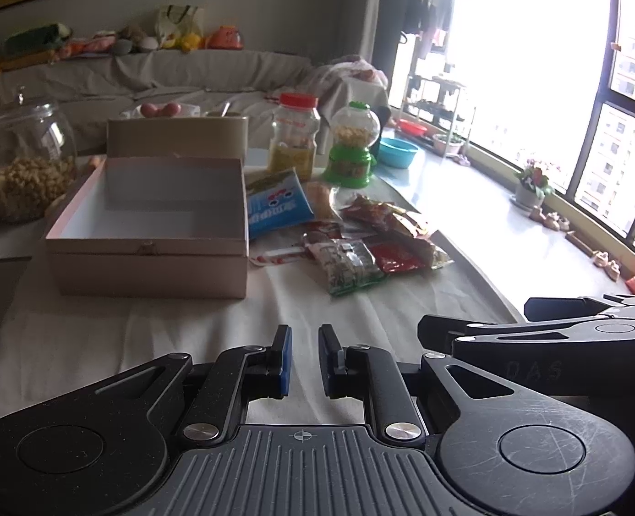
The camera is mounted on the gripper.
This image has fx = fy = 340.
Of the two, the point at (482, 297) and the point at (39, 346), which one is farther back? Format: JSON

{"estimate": "point at (482, 297)"}

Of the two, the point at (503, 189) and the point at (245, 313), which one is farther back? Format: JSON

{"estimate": "point at (503, 189)"}

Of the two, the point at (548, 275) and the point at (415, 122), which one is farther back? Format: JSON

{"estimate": "point at (415, 122)"}

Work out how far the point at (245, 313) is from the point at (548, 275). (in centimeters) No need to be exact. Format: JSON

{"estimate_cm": 188}

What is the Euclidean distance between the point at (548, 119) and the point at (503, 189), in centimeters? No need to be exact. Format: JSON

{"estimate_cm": 77}

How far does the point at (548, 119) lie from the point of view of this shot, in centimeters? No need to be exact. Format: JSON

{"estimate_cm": 227}

